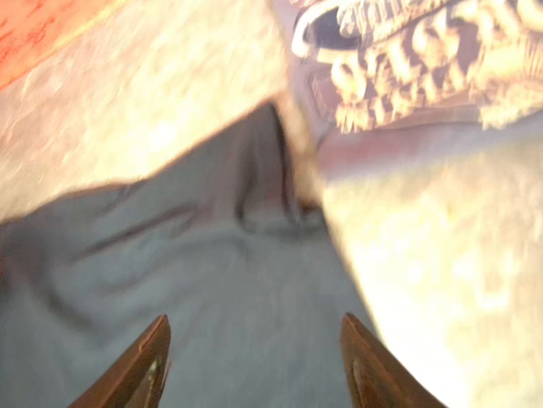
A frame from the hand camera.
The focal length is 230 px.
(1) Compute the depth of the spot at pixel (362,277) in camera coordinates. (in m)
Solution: Approx. 0.21 meters.
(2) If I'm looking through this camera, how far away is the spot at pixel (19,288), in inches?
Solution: Approx. 11 inches.
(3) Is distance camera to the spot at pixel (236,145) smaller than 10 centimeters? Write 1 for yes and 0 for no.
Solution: 0
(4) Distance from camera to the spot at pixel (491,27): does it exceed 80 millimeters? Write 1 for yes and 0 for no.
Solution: 1
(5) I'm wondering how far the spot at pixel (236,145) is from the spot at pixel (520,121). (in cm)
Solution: Approx. 22 centimeters.
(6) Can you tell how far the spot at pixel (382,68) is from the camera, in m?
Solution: Approx. 0.19 meters.
